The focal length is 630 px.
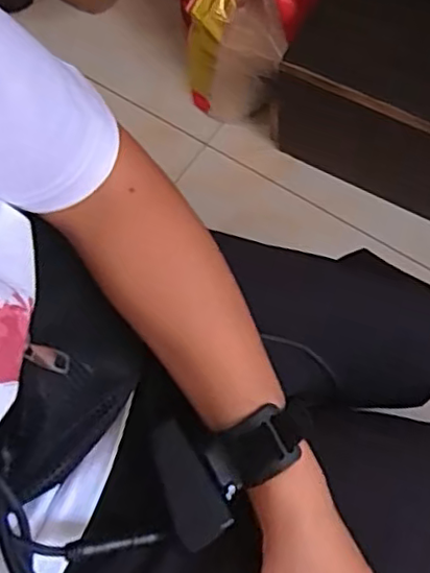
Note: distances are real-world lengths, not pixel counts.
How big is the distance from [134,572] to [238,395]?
0.111 metres

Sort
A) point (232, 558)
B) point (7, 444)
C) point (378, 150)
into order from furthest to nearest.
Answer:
1. point (378, 150)
2. point (232, 558)
3. point (7, 444)

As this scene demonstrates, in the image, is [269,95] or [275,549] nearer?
[275,549]

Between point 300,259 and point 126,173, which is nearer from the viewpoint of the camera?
point 126,173

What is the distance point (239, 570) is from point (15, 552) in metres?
0.128

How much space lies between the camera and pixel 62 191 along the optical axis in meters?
0.362

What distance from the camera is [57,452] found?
0.407 metres

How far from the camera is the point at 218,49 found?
3.555ft

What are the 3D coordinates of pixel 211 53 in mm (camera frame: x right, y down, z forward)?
(-9, -416, 1085)

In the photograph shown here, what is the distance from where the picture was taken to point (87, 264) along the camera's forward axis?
0.413 meters

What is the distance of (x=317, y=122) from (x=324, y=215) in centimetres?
16.6

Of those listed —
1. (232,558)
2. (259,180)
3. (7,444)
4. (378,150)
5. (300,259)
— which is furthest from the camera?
(259,180)

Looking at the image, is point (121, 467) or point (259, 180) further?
point (259, 180)

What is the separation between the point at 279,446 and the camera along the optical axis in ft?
1.257

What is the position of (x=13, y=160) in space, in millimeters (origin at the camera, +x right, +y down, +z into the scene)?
(-102, -66, 331)

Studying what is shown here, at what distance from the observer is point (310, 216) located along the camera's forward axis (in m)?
1.113

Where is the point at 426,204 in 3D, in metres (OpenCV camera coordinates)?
(0.360, -0.139, 1.035)

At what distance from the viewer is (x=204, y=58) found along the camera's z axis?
1.099 metres

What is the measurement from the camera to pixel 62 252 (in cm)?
40.8

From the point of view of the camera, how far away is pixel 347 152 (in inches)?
42.12

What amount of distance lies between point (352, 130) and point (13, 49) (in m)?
0.814

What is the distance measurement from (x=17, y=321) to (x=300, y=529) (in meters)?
0.195

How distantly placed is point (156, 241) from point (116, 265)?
2.7 centimetres
